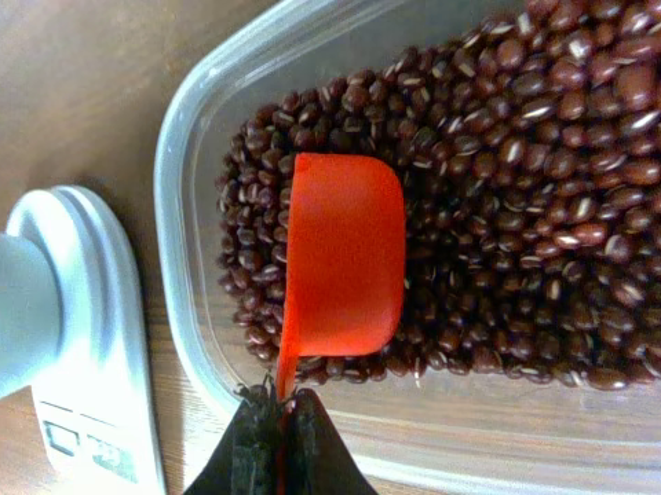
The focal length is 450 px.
Quick one: is the scoop at pixel <346, 224> under 1.4 cm wide?
=> No
I want to know how far the scale at pixel <92, 398> is from the camera. Answer in cm. No need to be exact.
=> Its depth is about 30 cm.
Need depth of the scoop at pixel <346, 224> from the camera. Answer in cm. No need to be exact.
=> 10 cm from the camera.
Along its longest axis, how long is the scoop at pixel <346, 224>? Answer in cm. No need to be exact.
=> Maybe 5 cm.
What is the Euclidean distance between the scoop at pixel <346, 224> and the scale at pixel <92, 398>? Answer in cm. No need to be exact.
=> Close to 26 cm.
